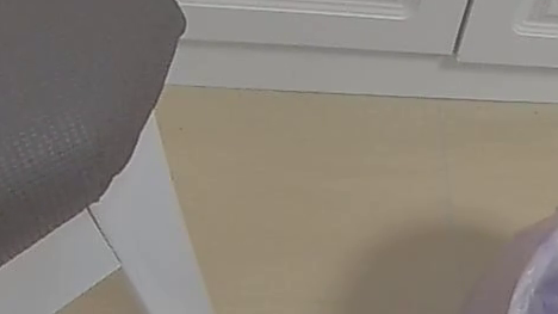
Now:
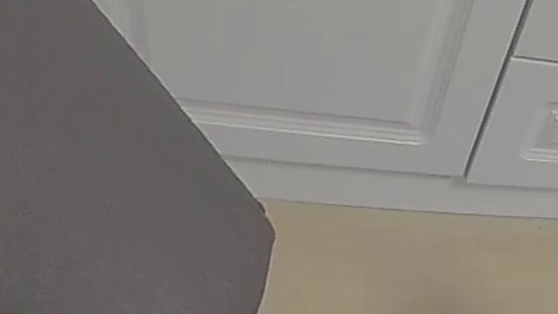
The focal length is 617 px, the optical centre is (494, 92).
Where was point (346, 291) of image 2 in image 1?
[329, 181]
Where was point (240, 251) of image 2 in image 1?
[128, 23]
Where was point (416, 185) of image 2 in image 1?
[402, 67]
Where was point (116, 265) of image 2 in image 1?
out of view
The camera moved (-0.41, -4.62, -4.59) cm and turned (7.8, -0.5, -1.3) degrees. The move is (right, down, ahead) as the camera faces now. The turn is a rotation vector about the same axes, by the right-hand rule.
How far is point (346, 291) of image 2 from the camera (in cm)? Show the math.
Match in image 1: (329, 181)
Lens distortion: too large to triangulate
Estimated depth ≈ 62.8 cm
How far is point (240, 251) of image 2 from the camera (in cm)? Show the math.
Match in image 1: (128, 23)
Lens distortion: too large to triangulate
Estimated depth ≈ 16.9 cm
